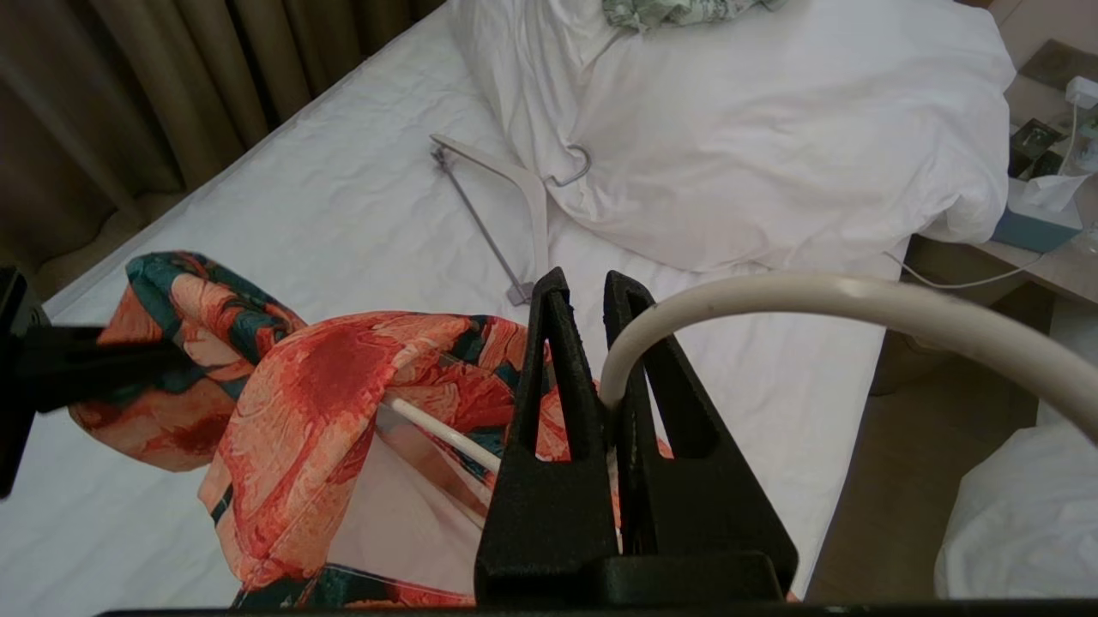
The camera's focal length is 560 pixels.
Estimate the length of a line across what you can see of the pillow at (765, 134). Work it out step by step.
True size ≈ 92.8 cm
Opposite edges: (505, 134), (1007, 134)
Size in pixels = 1007 − 505 = 502 px
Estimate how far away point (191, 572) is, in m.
0.68
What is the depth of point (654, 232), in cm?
97.2
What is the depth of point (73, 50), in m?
1.30
